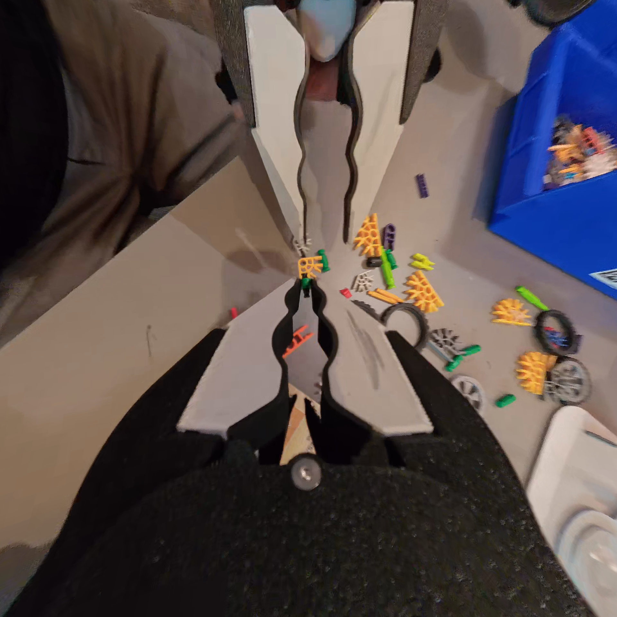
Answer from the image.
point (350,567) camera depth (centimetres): 4.0
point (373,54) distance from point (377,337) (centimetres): 12.2
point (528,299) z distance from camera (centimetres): 25.2
